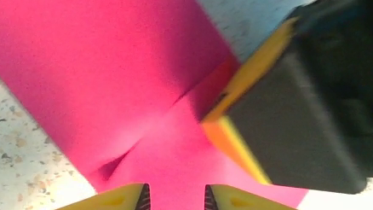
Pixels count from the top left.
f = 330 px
Distance from the fingertips to the pink sheet at pixel (71, 27): 87 millimeters.
